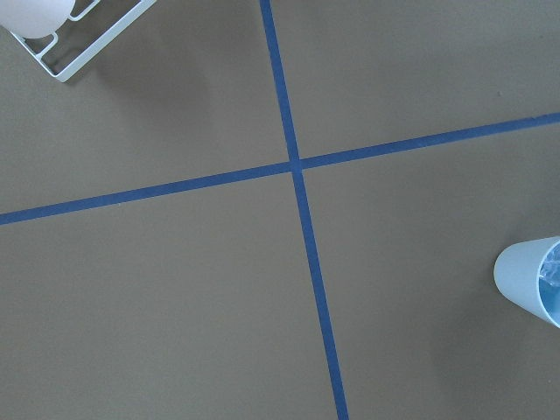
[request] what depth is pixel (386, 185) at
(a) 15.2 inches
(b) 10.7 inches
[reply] a
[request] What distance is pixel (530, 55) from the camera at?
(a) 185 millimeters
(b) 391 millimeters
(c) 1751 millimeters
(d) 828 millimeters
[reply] b
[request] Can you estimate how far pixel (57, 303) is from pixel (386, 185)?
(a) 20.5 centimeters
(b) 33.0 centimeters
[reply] b
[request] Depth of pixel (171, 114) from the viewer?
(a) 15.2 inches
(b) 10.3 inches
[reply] a
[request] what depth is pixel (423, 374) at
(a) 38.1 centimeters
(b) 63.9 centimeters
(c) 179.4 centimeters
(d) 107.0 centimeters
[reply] a
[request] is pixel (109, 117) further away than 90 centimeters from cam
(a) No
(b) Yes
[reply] a
